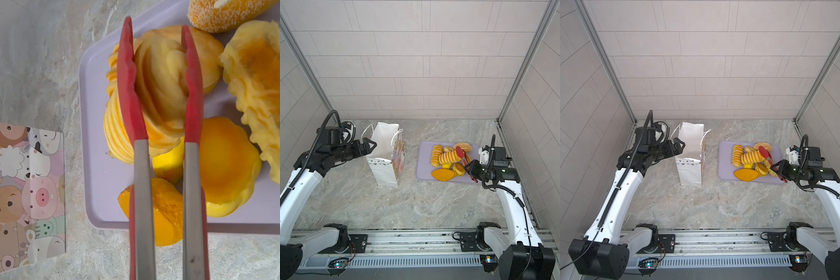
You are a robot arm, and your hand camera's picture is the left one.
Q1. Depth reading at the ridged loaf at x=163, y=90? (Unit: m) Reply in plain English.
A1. The scene depth at the ridged loaf at x=163, y=90 is 0.131 m.

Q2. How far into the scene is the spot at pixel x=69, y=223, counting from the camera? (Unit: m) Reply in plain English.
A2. Measured from the camera, the spot at pixel x=69, y=223 is 0.408 m away.

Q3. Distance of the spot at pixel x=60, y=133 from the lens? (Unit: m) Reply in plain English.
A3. Relative to the camera, the spot at pixel x=60, y=133 sits at a depth of 0.443 m.

